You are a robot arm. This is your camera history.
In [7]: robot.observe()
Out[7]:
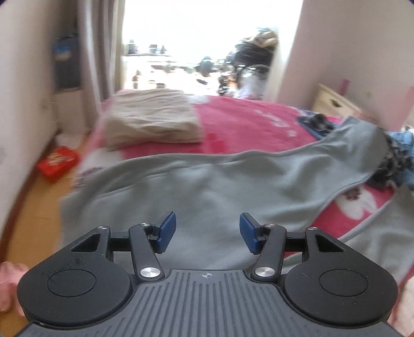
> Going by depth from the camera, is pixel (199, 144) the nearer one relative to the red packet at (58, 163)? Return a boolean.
true
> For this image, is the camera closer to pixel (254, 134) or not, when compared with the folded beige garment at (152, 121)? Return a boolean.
false
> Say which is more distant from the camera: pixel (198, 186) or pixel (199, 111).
pixel (199, 111)
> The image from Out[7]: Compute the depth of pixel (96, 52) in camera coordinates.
approximately 1004 mm
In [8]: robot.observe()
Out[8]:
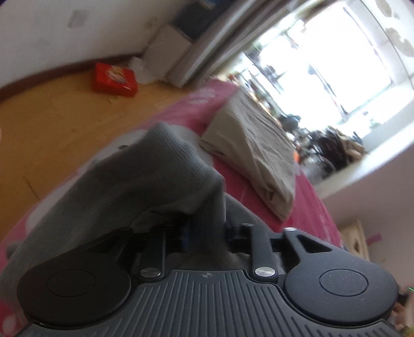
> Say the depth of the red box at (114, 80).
approximately 828 mm
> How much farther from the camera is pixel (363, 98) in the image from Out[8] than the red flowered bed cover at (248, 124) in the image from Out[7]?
1516 mm
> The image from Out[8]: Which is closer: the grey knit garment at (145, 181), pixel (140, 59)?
the grey knit garment at (145, 181)
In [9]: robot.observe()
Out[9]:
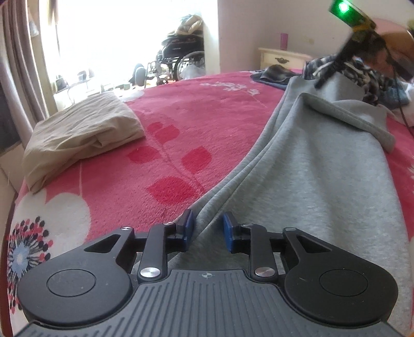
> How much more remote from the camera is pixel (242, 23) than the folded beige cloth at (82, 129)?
approximately 1093 mm
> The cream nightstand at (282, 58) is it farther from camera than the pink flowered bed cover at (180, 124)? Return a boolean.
true
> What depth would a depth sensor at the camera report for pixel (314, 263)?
approximately 61 mm
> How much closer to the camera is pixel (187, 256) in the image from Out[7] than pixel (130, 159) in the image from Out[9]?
34 mm
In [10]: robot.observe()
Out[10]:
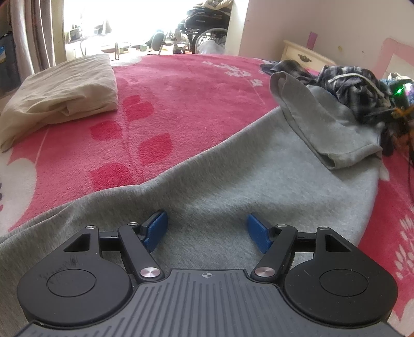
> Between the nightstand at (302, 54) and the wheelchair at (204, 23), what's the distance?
approximately 999 mm
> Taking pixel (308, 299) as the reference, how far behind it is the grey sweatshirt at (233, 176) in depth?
approximately 136 mm
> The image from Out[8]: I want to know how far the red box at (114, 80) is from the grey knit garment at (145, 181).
approximately 967 mm
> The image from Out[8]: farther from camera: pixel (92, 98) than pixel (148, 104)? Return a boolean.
false
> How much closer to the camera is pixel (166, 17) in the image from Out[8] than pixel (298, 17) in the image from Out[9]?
371 mm
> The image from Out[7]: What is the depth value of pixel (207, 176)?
approximately 350 mm
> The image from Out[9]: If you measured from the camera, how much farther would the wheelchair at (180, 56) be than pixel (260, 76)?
approximately 1196 mm
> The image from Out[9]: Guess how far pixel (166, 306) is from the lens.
approximately 46 mm
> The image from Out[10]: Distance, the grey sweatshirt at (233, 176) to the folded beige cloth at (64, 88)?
approximately 292 mm
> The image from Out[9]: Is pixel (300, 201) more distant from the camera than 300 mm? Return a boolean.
false
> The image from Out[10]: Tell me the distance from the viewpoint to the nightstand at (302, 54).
approximately 1197 mm
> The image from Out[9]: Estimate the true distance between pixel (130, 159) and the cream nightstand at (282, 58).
approximately 1561 mm
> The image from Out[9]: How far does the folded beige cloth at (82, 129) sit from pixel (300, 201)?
approximately 308 mm
